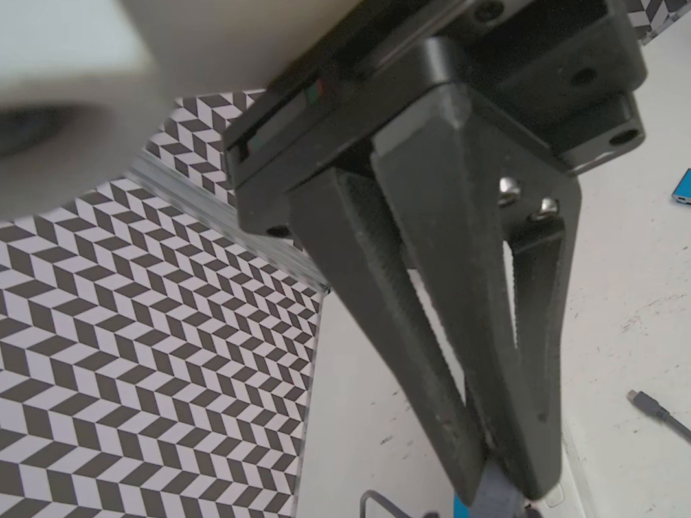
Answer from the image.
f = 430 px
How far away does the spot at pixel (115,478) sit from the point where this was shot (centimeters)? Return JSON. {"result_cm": 49}
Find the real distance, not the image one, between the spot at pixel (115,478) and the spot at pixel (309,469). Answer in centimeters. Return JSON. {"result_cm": 21}
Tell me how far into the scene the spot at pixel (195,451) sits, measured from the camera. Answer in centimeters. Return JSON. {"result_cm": 54}
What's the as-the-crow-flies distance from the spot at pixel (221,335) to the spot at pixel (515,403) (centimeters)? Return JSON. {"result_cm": 58}
